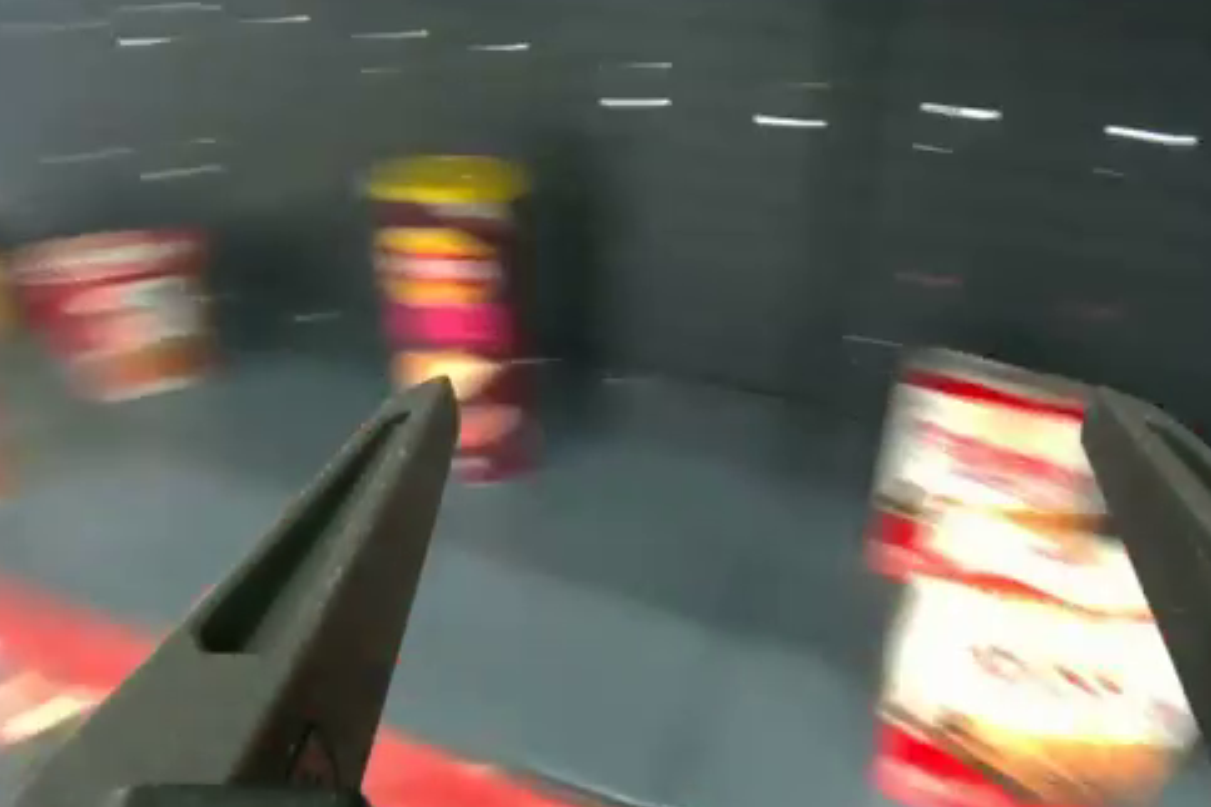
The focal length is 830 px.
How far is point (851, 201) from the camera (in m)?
0.516
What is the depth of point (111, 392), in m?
0.634
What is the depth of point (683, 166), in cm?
53.6
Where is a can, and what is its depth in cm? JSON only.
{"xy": [111, 284], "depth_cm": 58.1}
